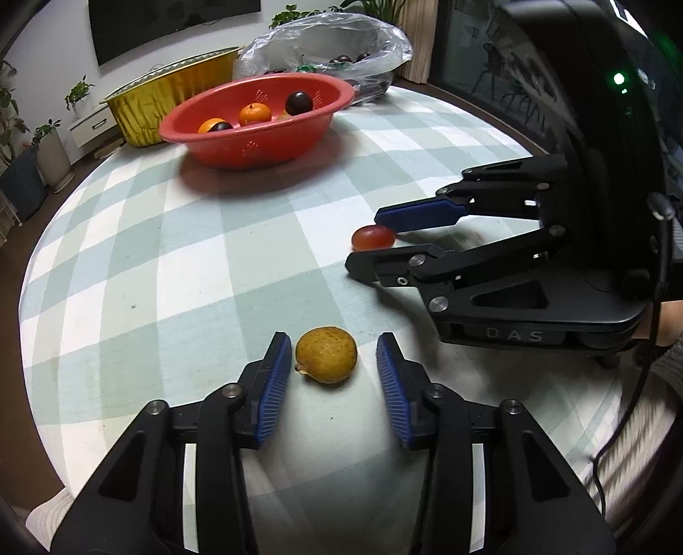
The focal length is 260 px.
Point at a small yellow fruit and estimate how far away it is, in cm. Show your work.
Pixel: (325, 353)
Opposite edges: (295, 355), (357, 355)
Apparent size = 357 - 295 = 62 px
Real size ≈ 2.7 cm
Distance = focal length * real size / apparent size = 260 * 2.7 / 62 = 11.3 cm
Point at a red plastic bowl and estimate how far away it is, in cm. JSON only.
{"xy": [257, 145], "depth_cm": 18.3}
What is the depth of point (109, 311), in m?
0.135
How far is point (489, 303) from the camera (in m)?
0.076
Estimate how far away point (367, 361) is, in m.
0.126
